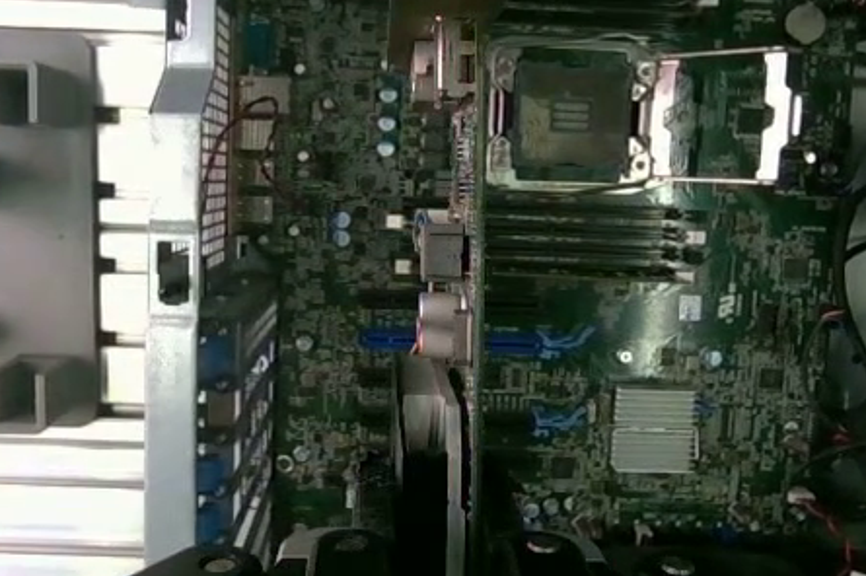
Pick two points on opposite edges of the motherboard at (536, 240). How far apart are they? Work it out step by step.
Physical span: about 29.3 cm
Edge pixels: (252, 240), (828, 240)
Span in pixels = 828 - 252 = 576 px
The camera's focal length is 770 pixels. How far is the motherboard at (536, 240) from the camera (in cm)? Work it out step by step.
Distance = focal length * physical span / span in pixels = 770 * 29.3 / 576 = 39.2 cm
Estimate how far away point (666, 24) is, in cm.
37.6
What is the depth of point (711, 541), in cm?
40.4
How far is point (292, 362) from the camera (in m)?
0.40
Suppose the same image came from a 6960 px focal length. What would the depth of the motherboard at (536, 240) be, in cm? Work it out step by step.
Distance = focal length * physical span / span in pixels = 6960 * 29.3 / 576 = 354.0 cm
